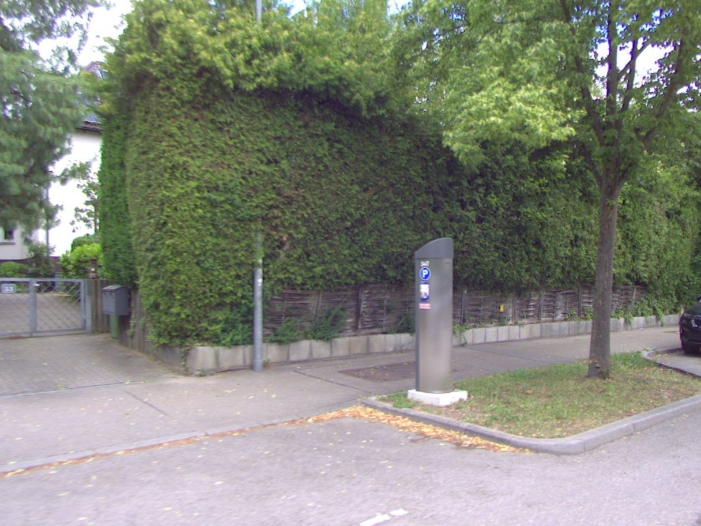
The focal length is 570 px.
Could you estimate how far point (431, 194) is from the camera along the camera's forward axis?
412 inches

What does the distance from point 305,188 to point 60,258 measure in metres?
17.1

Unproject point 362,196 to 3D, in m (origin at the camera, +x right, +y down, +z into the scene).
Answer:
(0.19, -1.03, 9.30)

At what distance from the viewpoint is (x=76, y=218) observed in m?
13.0

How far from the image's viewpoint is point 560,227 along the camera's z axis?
1260 cm

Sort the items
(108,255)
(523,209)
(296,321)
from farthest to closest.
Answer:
(523,209)
(108,255)
(296,321)

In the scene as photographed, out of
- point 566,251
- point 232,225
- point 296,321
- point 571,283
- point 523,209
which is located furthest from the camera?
point 571,283

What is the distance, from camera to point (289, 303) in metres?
9.13

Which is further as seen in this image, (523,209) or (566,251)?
(566,251)

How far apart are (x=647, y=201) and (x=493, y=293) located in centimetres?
596

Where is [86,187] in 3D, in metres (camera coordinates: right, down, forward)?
(-5.85, -1.61, 12.79)

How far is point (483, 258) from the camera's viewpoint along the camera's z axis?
11.4 m

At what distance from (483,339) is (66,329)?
8.77 metres

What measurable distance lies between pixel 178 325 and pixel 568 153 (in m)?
9.12

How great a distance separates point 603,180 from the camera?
8.26 metres

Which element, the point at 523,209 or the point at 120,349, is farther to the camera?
the point at 523,209

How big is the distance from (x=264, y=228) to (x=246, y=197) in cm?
56

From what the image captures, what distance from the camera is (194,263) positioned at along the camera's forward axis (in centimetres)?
787

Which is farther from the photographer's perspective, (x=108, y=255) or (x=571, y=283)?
(x=571, y=283)

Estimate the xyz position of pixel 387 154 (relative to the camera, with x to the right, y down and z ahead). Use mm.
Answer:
(614, -1732, 9565)

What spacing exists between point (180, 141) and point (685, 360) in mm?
9505

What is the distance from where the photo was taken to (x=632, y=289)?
16.1 meters

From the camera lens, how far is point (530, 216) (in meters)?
12.0
